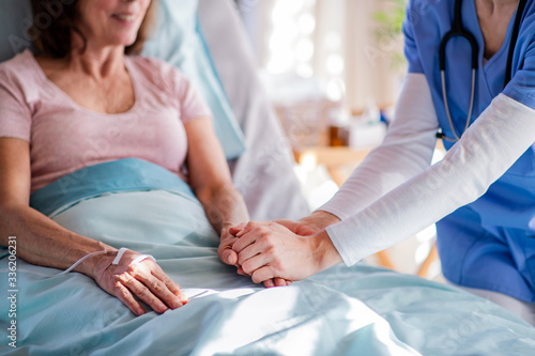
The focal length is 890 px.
estimated depth of the medical tape on hand (feet): 5.1
